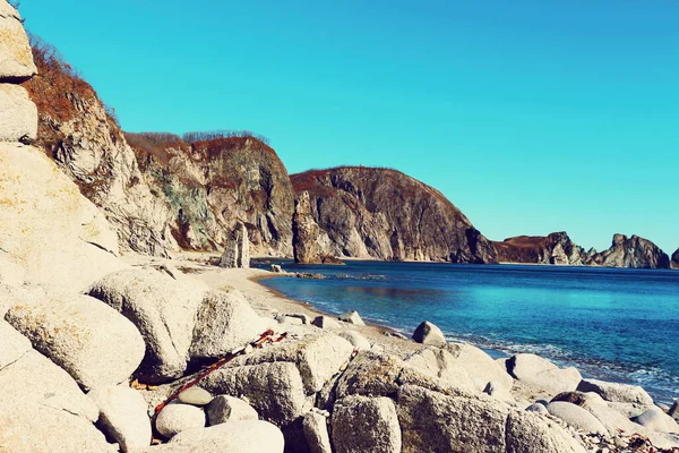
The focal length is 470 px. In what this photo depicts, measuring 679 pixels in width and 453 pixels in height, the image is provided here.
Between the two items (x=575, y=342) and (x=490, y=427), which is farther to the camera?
(x=575, y=342)

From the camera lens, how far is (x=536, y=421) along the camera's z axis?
18.7 feet

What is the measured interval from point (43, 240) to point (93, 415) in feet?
14.6

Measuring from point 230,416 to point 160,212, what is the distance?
3016 inches

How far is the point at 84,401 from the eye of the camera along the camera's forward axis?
561 centimetres

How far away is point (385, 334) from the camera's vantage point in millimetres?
24438

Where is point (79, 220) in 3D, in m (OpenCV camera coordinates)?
(-5.28, -0.13, 9.53)

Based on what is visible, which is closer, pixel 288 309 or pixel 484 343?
pixel 484 343

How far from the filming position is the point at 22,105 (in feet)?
32.1

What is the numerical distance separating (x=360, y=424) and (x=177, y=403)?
282cm

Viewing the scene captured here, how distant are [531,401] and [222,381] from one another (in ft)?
35.6

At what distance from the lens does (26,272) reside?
823 cm

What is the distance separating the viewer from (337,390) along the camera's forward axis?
6.87m

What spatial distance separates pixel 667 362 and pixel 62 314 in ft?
86.0

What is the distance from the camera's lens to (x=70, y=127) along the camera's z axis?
6406 centimetres

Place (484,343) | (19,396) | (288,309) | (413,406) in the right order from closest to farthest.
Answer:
(19,396) → (413,406) → (484,343) → (288,309)

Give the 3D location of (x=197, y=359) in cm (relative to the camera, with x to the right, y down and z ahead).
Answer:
(-242, 227, 800)

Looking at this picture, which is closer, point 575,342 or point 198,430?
point 198,430

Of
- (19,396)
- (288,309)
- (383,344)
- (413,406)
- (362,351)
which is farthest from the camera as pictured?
(288,309)

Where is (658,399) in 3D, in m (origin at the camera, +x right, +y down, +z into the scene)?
(11.12, 6.02, 16.38)

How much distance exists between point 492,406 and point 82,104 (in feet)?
247

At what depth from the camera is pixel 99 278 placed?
29.5ft

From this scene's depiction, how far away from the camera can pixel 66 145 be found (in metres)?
60.1
